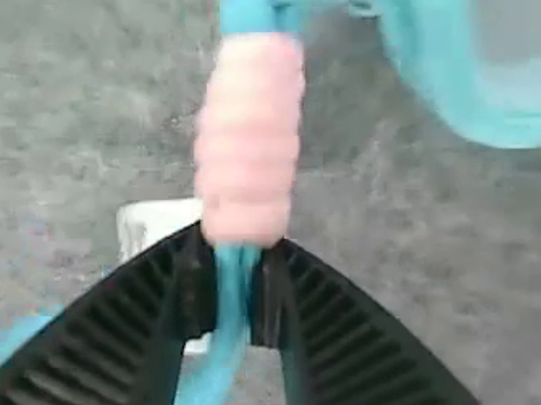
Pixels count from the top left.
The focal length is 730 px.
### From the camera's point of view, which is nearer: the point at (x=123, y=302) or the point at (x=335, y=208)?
The point at (x=123, y=302).

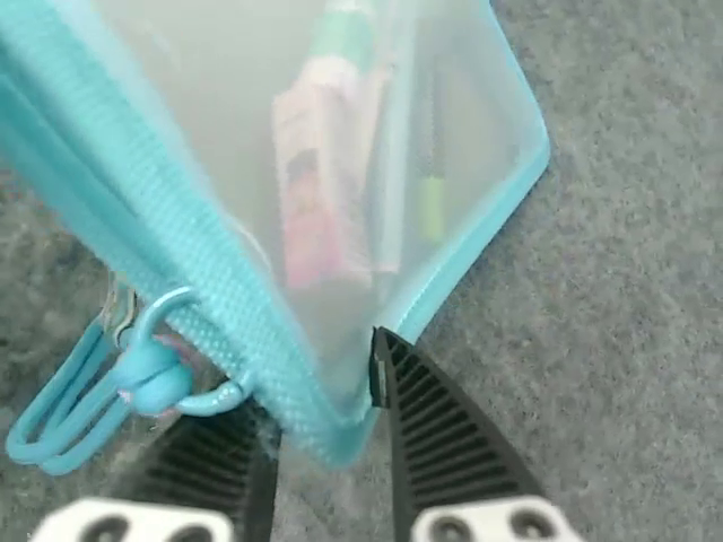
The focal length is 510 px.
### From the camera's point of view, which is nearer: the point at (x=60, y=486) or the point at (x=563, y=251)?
The point at (x=60, y=486).

